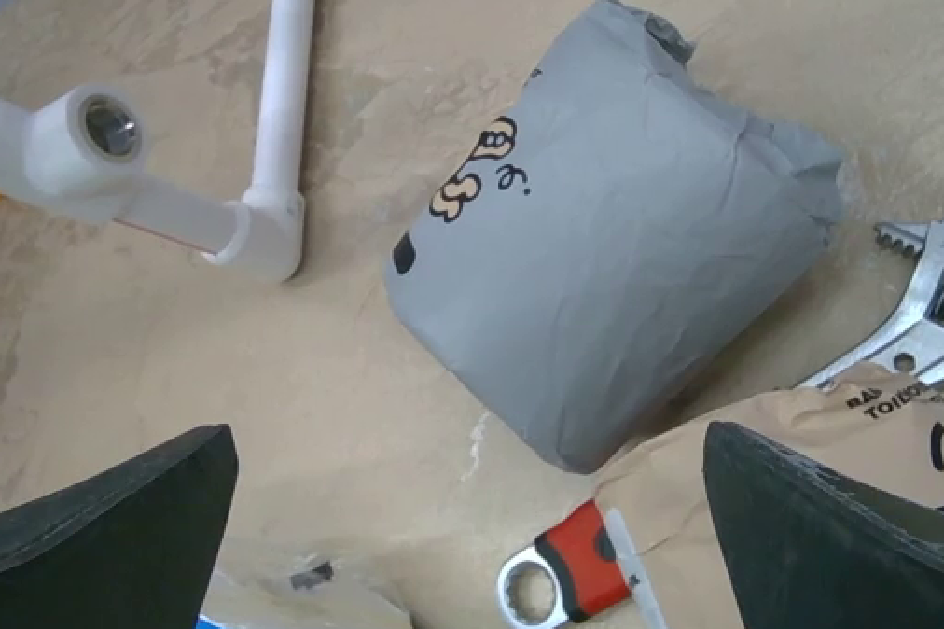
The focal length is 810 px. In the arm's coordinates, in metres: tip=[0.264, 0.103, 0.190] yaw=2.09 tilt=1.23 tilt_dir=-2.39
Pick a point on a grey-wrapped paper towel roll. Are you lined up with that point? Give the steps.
Grey-wrapped paper towel roll: at (627, 219)
Going straight down, the gripper lands at: (643, 482)
Offset right in the picture ≈ 0.003 m
Offset up in the picture ≈ 0.076 m
Picture right, in the arm's axes = (cos(yaw), sin(yaw)) = (cos(2.09), sin(2.09)) = (-0.496, 0.868)
Picture up, in the arm's axes = (-sin(yaw), cos(yaw)) = (-0.868, -0.496)
Move = offset right * picture right + offset up * picture up = 0.003 * (-0.496, 0.868) + 0.076 * (-0.868, -0.496) = (-0.067, -0.035) m
New position = tip + move = (0.264, 0.103) + (-0.067, -0.035) = (0.197, 0.068) m
Length of the move = sqrt((-0.067)^2 + (-0.035)^2) = 0.076 m
Lined up (within 0.02 m)? 0.076 >= 0.02, so no
